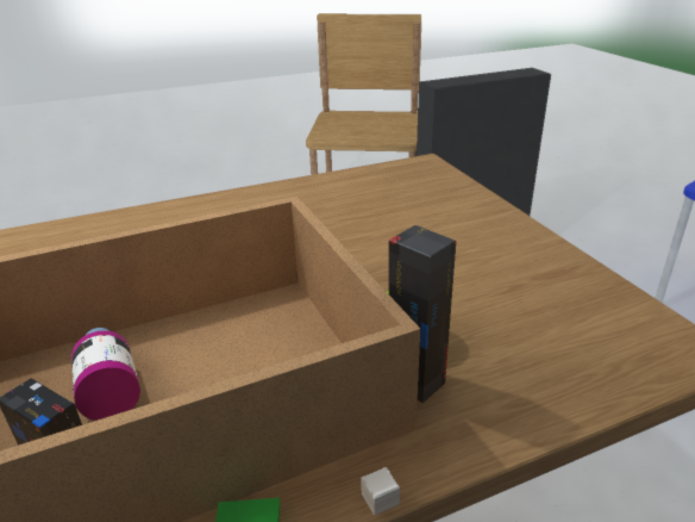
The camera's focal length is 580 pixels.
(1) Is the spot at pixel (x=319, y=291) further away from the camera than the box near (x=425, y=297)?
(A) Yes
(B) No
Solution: A
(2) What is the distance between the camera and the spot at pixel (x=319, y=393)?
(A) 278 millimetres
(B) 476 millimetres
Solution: B
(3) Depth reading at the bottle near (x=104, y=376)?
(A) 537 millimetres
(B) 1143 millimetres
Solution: A
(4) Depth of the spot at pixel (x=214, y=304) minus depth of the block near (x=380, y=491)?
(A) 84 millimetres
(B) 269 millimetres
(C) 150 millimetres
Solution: B
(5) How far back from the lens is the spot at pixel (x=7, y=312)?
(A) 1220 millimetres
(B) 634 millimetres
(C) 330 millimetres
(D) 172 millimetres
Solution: B
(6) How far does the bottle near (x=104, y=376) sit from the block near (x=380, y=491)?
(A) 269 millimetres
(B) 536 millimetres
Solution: A
